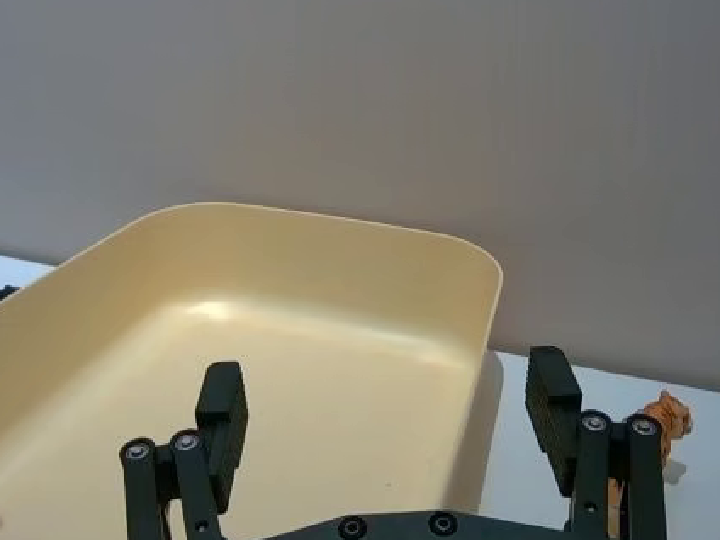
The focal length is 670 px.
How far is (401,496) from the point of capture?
0.358 m

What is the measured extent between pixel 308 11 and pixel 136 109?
150 millimetres

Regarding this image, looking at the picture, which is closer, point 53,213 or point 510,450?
point 510,450

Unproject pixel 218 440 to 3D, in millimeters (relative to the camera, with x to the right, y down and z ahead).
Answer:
(-33, 40, 159)

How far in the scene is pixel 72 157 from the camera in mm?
505

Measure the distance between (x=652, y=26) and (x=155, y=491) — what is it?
0.344 metres

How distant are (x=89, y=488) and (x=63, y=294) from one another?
11.5cm

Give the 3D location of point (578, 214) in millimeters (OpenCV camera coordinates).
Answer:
(139, -35, 419)

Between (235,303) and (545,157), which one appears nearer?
(545,157)

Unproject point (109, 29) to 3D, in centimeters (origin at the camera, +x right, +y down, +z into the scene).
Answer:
(-17.0, -16.3, 44.6)

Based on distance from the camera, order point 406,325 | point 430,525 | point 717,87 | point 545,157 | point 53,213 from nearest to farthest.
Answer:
point 430,525
point 717,87
point 545,157
point 406,325
point 53,213

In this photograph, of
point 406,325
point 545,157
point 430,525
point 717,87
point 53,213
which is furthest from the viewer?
point 53,213

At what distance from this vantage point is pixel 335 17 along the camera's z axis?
0.402 metres

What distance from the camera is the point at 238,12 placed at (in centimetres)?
41.7

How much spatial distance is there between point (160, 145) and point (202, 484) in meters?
0.376

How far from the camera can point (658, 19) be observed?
0.352 metres

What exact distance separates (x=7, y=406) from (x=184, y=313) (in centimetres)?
13.8

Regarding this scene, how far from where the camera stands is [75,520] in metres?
0.344

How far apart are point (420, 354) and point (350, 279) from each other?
0.069 m

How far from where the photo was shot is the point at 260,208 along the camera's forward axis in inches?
18.11

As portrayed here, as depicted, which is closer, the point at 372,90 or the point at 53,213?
the point at 372,90

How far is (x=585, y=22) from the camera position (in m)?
0.364

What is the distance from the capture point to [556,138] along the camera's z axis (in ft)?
1.314
